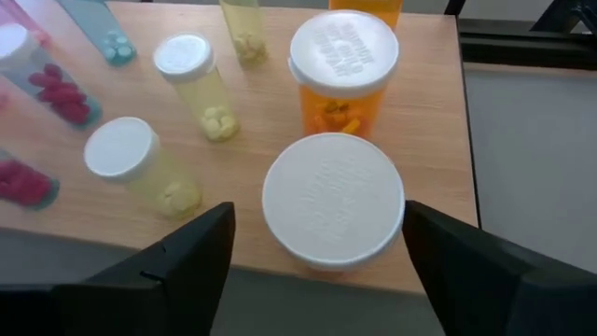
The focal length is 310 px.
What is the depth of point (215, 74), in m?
0.141
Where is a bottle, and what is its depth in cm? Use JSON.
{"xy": [183, 55], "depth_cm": 13.2}
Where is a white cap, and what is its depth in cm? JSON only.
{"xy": [342, 61], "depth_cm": 11.7}
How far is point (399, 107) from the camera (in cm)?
19.0
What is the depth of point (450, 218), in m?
0.090
